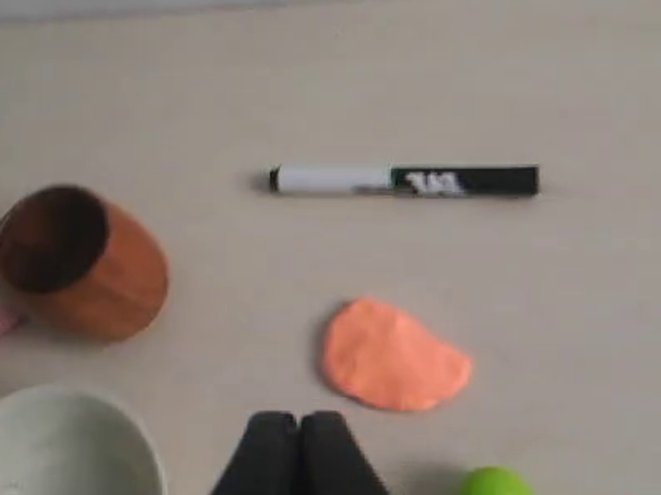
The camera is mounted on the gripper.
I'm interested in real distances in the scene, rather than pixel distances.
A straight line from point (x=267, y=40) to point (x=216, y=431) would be 26 centimeters long.
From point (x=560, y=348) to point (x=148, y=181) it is 26 centimeters.
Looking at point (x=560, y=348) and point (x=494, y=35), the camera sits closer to point (x=560, y=348).
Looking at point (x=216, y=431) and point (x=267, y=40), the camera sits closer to point (x=216, y=431).
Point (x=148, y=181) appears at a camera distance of 50 centimeters.
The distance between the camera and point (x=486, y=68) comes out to 48 centimeters.
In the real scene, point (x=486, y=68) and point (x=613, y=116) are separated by 8 centimeters, point to point.
